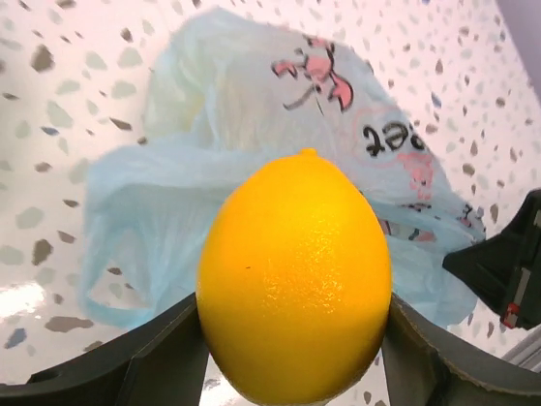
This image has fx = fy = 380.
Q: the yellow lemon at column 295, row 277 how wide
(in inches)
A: 2.7 inches
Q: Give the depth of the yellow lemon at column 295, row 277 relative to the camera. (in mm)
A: 108 millimeters
